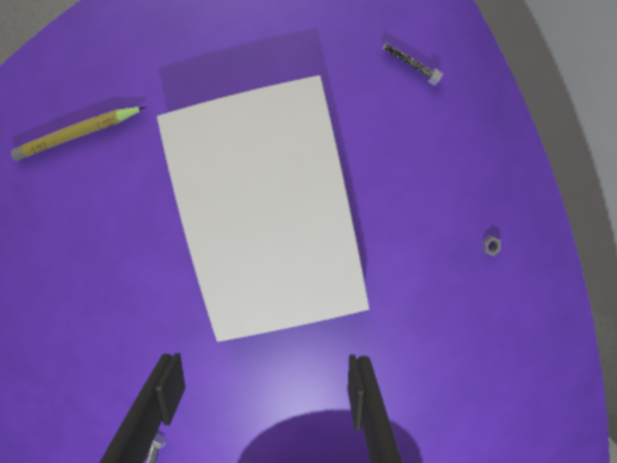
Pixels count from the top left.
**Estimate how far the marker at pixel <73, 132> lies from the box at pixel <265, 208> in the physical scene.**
Around 187 mm

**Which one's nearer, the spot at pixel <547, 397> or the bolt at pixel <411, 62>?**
The bolt at pixel <411, 62>

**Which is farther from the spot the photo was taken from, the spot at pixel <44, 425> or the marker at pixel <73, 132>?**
The spot at pixel <44, 425>

